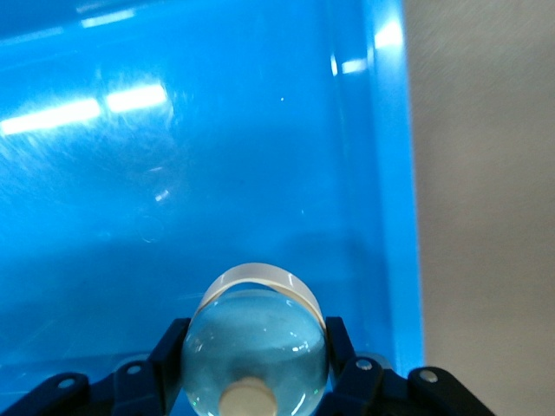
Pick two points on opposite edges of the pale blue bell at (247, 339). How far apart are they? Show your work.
True span ≈ 5.6 cm
Endpoints: (184, 339), (327, 339)
Apparent span = 327 - 184 = 143 px
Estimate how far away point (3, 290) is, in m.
0.214
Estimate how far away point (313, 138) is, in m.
0.166
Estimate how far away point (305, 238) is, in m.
0.183
